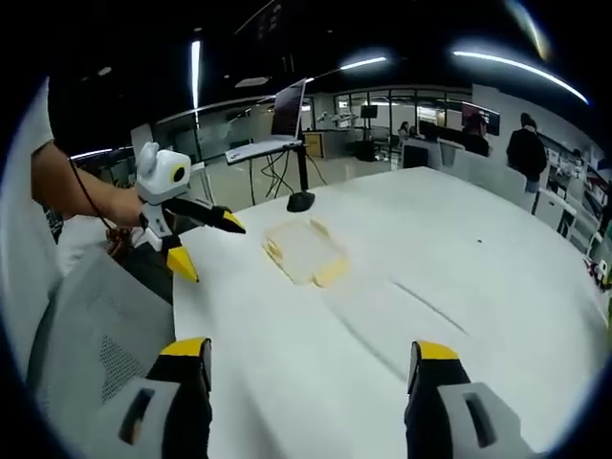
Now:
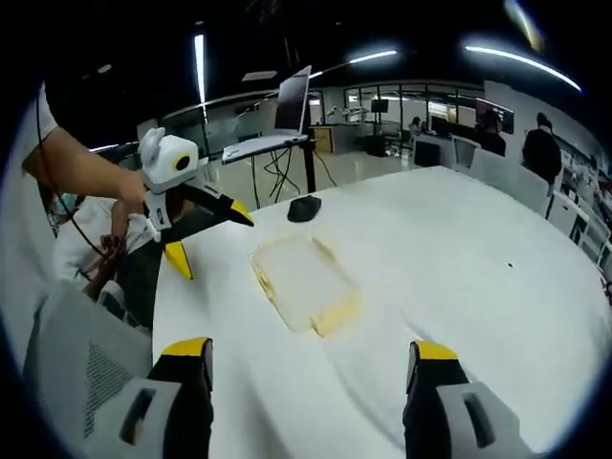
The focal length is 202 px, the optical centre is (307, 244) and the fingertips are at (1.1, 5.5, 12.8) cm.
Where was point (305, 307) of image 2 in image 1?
[306, 267]
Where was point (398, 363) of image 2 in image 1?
[387, 309]
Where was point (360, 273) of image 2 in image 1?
[351, 246]
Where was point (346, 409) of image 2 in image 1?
[344, 339]
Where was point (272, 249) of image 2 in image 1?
[277, 230]
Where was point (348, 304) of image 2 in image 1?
[342, 266]
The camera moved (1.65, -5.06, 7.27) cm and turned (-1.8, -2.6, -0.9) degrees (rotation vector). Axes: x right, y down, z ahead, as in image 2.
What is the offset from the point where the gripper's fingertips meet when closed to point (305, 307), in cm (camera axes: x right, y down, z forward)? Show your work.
Match in image 1: (306, 267)
Lens distortion: small
Without the rotation = (306, 267) rotated by (1.8, 2.6, 0.9) degrees = (315, 261)
Disparity in y = 261 - 307 = -46 px
Pixels from centre = 261 - 244 = 17 px
Depth = (focal length * move down - pixels from centre * move ahead) / disparity = (202 * (-5.06) - 17 * 7.27) / (-46) = (-1022.12 - 123.59) / (-46) = -1145.71 / (-46) = 24.9 cm
Right of the camera ~ -0.2 cm
Down from the camera ~ 8.1 cm
From the fingertips = (right, down, depth) - fingertips = (-0.2, 8.1, 24.9) - (1.1, 5.5, 12.8) = (-1.3, 2.6, 12.1) cm
Would closing now pinch that exact spot? no
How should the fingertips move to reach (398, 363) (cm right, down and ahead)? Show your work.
Match in image 1: (387, 309)
Lens distortion: too large to triangulate
Estimated depth ~ 16.9 cm
Right of the camera ~ 9.6 cm
Down from the camera ~ 12.6 cm
From the fingertips = (right, down, depth) - fingertips = (9.6, 12.6, 16.9) - (1.1, 5.5, 12.8) = (8.5, 7.1, 4.1) cm
Would closing now pinch that exact spot? no
